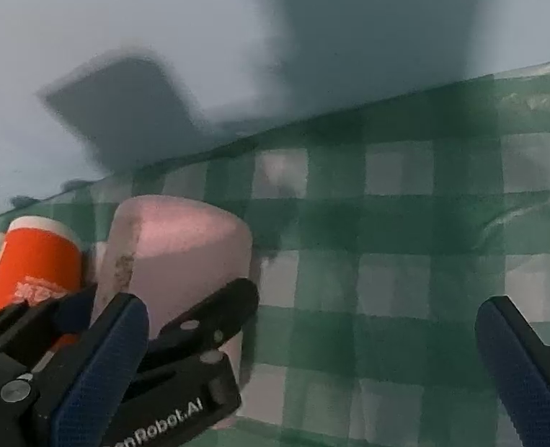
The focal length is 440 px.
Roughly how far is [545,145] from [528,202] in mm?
29

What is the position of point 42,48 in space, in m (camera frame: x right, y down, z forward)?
(-0.117, -0.082, 0.186)

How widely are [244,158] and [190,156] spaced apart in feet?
0.143

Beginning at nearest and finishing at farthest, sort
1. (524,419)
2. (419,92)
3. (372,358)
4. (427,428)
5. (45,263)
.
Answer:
(524,419) → (427,428) → (372,358) → (419,92) → (45,263)

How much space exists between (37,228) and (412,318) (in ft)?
0.781

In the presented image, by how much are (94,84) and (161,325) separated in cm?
13.2

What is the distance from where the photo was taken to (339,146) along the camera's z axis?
0.229 meters

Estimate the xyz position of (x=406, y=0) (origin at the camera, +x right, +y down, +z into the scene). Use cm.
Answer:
(5.2, -8.9, 15.6)

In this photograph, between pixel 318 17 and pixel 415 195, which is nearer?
pixel 318 17

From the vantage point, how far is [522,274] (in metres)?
0.166

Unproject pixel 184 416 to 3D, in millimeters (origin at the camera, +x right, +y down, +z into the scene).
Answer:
(-25, 53, 113)

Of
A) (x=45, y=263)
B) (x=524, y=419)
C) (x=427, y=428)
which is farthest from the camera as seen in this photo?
(x=45, y=263)

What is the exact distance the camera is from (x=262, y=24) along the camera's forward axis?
17.5 centimetres

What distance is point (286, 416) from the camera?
0.652 feet

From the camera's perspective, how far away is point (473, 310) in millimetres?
173

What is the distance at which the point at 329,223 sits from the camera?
220 mm

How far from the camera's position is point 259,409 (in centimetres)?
20.7

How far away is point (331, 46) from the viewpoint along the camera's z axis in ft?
0.610

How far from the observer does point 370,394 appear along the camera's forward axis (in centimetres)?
18.4

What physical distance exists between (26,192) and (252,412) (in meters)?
0.281

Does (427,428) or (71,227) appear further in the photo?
(71,227)

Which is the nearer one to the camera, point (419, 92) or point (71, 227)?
point (419, 92)

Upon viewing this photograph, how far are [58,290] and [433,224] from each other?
226mm
